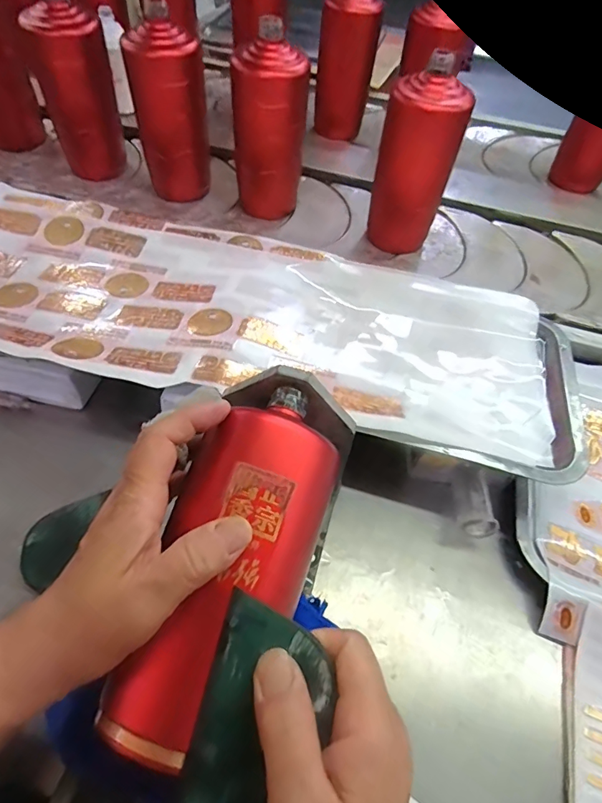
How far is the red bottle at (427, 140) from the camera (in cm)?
51.1
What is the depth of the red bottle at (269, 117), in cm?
52.6
